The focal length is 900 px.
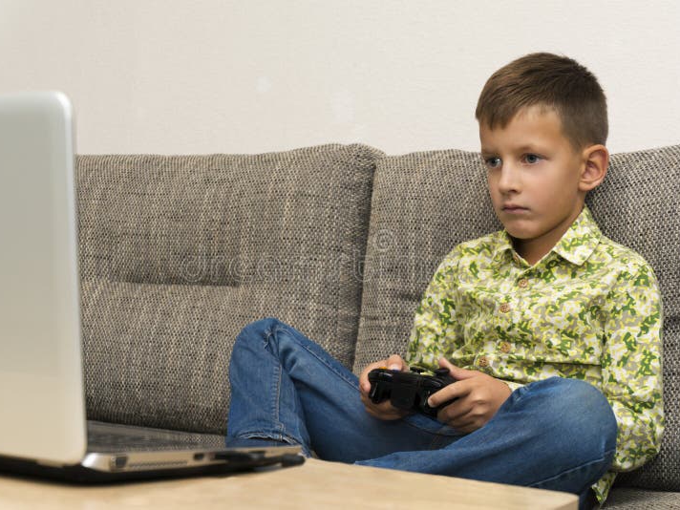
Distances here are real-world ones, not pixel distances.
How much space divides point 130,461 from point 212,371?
105 centimetres

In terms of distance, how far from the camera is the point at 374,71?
6.59 ft

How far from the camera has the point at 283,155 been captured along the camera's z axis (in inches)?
71.2

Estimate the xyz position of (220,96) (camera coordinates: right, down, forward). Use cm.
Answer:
(-30, -39, 223)

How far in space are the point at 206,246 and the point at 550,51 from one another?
785 millimetres

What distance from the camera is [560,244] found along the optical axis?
1.36 metres

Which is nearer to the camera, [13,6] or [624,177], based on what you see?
[624,177]

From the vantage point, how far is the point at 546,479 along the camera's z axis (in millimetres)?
1067

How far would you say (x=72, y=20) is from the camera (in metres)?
2.47

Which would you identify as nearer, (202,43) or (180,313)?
(180,313)

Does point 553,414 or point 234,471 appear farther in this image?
point 553,414

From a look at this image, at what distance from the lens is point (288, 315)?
1677 millimetres

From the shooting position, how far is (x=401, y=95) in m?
1.98

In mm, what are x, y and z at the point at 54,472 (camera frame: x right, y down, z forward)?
(-210, 160, 661)

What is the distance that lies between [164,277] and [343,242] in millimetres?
400

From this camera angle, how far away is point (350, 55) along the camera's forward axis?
6.70ft

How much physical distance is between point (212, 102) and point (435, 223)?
0.88 meters

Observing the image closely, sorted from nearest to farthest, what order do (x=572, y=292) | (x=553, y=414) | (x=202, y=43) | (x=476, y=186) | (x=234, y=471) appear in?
(x=234, y=471)
(x=553, y=414)
(x=572, y=292)
(x=476, y=186)
(x=202, y=43)

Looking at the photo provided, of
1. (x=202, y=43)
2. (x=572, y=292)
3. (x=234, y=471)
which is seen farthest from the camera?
(x=202, y=43)

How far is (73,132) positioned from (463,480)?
400mm

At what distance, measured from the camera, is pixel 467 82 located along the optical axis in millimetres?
1890

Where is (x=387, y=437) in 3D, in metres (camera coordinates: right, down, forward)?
(0.07, 0.27, 1.35)

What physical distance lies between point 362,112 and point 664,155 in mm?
779
